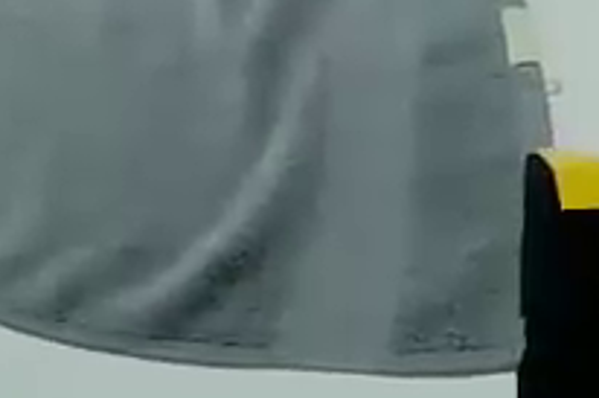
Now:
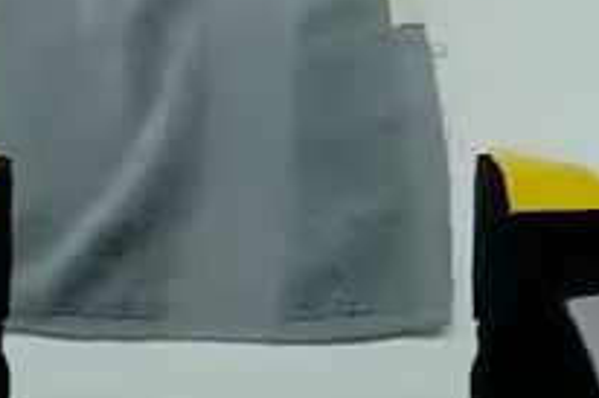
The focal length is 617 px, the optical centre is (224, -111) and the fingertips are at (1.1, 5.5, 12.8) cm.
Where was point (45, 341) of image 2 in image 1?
[149, 364]
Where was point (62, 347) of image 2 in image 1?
[169, 371]
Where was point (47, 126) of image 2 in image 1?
[159, 147]
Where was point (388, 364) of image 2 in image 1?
[490, 396]
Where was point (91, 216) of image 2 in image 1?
[206, 241]
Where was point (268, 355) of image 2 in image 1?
[379, 386]
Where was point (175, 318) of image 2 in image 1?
[286, 346]
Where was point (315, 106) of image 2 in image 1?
[434, 141]
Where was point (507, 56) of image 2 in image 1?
out of view
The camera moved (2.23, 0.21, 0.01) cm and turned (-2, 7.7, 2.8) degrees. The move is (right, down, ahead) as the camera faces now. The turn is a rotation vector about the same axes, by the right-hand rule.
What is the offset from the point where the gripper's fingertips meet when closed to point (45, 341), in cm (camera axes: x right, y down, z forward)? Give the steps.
Same point in image 1: (149, 364)
Lens distortion: too large to triangulate
Depth ~ 17.0 cm
Right of the camera ~ -6.4 cm
Down from the camera ~ 16.3 cm
Offset = (right, down, depth) - fingertips = (-6.4, 16.3, 17.0) - (1.1, 5.5, 12.8) = (-7.5, 10.8, 4.2) cm
If I closed now, would that point be between the fingertips? no
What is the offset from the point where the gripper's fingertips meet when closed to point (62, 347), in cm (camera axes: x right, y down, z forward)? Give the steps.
Same point in image 1: (169, 371)
Lens distortion: too large to triangulate
Depth ~ 16.8 cm
Right of the camera ~ -5.7 cm
Down from the camera ~ 16.3 cm
Offset = (right, down, depth) - fingertips = (-5.7, 16.3, 16.8) - (1.1, 5.5, 12.8) = (-6.8, 10.8, 4.0) cm
If I closed now, would that point be between the fingertips? no
